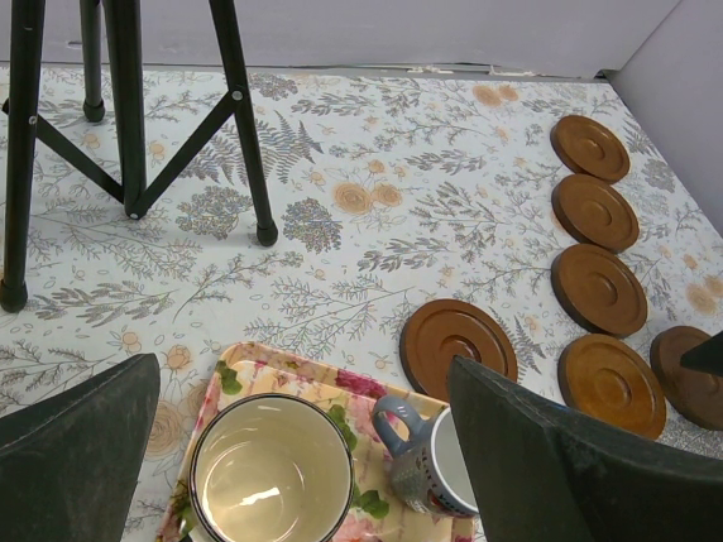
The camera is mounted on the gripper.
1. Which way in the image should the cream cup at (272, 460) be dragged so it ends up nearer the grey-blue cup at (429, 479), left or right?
right
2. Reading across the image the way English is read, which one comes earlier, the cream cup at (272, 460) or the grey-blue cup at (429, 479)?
the cream cup
